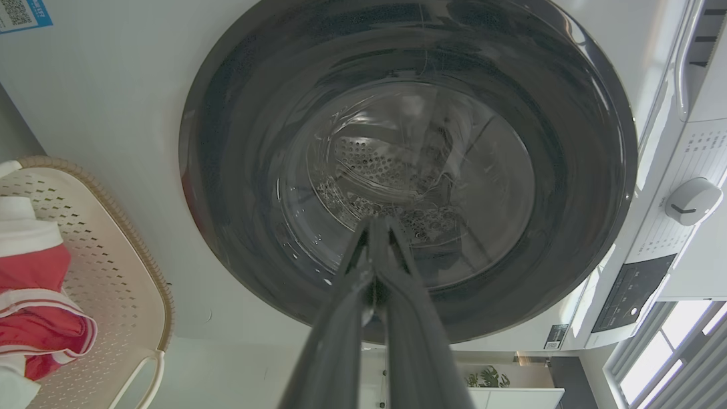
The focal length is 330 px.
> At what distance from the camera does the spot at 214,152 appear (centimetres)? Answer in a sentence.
The estimated depth of the spot at 214,152 from the camera is 35.6 cm.
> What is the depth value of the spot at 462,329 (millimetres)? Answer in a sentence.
Measured from the camera, the spot at 462,329 is 481 mm away.
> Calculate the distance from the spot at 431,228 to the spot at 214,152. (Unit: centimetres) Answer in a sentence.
The 3D distance between the spot at 431,228 and the spot at 214,152 comes to 29.0 cm.
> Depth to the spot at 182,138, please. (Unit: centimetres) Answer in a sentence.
The camera is separated from the spot at 182,138 by 34.6 cm.
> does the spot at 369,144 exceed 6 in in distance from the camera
yes
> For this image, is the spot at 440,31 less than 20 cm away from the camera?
no
